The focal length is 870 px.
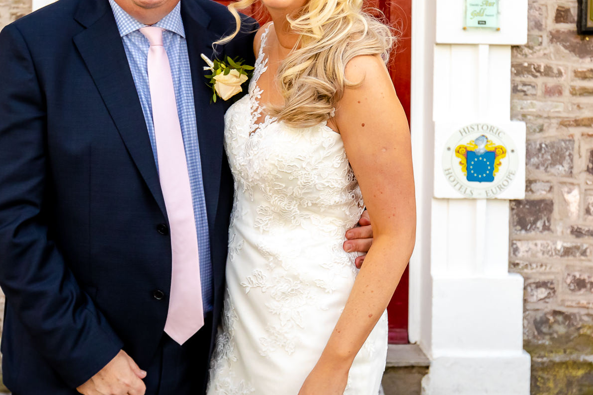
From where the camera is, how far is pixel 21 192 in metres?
1.92

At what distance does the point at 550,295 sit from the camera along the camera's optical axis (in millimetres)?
4395

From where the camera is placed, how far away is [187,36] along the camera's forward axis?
7.26 ft

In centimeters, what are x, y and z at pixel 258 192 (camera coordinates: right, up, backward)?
(-9, 1, -212)

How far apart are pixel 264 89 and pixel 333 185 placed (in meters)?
0.32

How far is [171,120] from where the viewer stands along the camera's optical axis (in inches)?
81.9

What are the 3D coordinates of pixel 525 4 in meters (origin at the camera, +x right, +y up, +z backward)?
(1.12, 0.94, -4.16)

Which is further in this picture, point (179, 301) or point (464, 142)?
point (464, 142)

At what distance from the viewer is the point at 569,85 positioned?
14.0ft

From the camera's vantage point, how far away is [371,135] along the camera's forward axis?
1.95 m

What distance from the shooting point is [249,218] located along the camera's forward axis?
2.16 meters

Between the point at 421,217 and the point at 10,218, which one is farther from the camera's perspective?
the point at 421,217

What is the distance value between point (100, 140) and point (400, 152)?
682 millimetres

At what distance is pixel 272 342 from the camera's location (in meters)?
2.11

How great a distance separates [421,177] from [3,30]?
2821 millimetres

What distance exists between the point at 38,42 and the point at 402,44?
9.00 ft

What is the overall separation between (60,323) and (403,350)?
9.17 feet

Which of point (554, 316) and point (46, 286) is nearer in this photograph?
point (46, 286)

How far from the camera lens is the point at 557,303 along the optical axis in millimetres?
4404

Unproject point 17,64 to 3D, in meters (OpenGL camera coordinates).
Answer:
(-0.63, 0.30, -1.95)

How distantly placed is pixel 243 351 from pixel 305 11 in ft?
2.77
